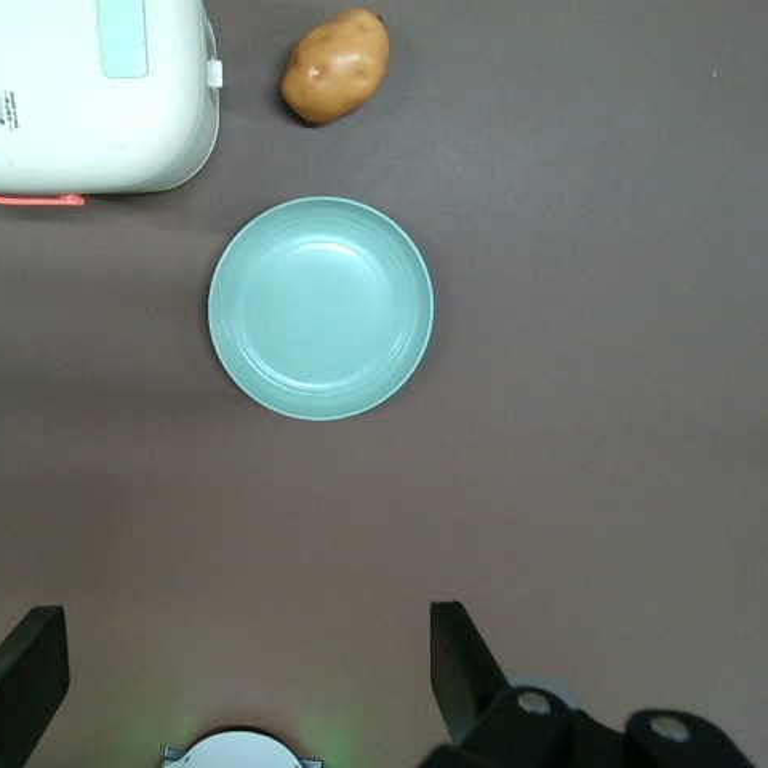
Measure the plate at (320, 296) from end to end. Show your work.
Actual size ≈ 19.9 cm
Edges: (208, 308), (432, 308)
Size in pixels = 432 - 208 = 224 px
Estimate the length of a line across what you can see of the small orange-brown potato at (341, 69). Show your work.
Actual size ≈ 6.5 cm
Edges: (306, 34), (368, 96)
Size in pixels = sqrt((368 - 306)^2 + (96 - 34)^2) = 88 px
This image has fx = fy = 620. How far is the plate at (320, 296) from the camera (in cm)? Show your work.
Distance = focal length * actual size / size in pixels = 620 * 19.9 / 224 = 55.1 cm
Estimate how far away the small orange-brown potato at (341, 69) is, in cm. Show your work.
Distance = focal length * actual size / size in pixels = 620 * 6.5 / 88 = 45.8 cm
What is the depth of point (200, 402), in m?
0.588
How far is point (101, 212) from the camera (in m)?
0.542
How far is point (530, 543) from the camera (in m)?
0.628
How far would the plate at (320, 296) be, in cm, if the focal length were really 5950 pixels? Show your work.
Distance = focal length * actual size / size in pixels = 5950 * 19.9 / 224 = 528.6 cm
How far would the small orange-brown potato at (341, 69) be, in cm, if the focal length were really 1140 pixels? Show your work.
Distance = focal length * actual size / size in pixels = 1140 * 6.5 / 88 = 84.2 cm
